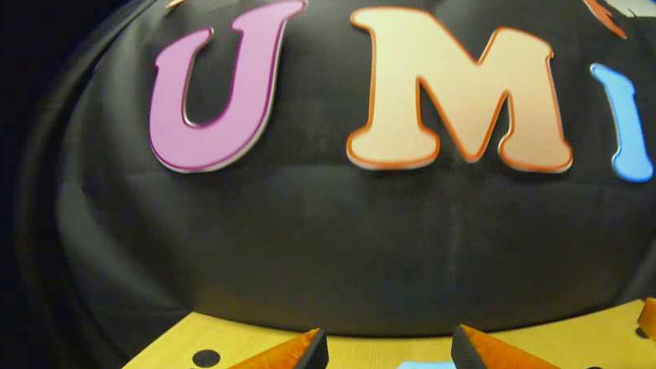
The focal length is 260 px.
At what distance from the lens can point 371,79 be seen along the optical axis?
29.1cm

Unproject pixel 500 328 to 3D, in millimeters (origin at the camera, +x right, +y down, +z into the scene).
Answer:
(286, 277, 302)

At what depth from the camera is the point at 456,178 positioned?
0.281 m

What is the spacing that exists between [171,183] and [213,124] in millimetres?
137

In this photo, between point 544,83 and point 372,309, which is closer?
point 544,83

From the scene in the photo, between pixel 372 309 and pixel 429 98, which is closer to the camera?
pixel 429 98

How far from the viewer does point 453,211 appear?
11.34 inches

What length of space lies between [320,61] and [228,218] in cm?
27.2

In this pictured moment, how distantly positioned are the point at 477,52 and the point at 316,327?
53.2cm

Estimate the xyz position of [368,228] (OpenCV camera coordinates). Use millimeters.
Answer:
(51, 62, 317)

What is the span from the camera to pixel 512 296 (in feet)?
0.930

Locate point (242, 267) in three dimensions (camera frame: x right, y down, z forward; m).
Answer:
(-0.141, 0.141, 0.376)

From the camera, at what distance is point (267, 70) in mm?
306

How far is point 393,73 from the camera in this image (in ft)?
0.933

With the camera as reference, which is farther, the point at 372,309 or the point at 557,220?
the point at 372,309

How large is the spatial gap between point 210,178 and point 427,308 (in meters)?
0.391

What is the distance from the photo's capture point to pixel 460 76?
26.6 cm

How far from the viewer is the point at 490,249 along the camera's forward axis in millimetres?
284

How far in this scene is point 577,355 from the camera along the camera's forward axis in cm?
16.7

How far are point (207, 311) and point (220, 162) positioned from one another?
352 millimetres

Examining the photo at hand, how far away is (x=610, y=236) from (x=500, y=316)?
0.258 m
